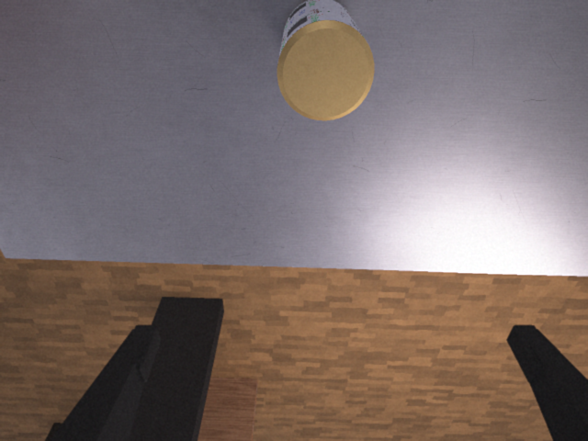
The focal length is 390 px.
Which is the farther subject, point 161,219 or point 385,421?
point 385,421

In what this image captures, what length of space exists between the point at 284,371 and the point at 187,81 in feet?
6.600

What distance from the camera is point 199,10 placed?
0.348 m

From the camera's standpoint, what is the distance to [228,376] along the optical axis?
7.152 ft

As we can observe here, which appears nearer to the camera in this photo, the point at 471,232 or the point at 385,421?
the point at 471,232

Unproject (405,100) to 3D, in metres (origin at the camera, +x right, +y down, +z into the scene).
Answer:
(0.113, -0.121, 0.393)

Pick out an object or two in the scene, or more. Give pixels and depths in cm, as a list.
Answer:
- can (323,62): 25.6 cm

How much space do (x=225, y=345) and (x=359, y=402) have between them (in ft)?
3.013

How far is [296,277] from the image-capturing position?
5.655 feet

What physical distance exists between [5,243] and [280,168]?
38.1cm

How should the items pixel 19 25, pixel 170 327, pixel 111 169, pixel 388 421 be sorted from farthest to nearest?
pixel 388 421
pixel 170 327
pixel 111 169
pixel 19 25

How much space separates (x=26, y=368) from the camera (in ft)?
7.113

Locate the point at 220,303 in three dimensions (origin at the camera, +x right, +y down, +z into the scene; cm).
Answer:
(-33.8, 38.0, 177.7)

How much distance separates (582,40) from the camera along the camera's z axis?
1.174ft

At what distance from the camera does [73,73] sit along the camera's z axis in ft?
1.253

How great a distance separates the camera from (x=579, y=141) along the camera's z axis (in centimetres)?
41.5

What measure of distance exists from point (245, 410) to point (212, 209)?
186.4 cm

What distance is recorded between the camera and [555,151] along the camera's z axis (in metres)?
0.423
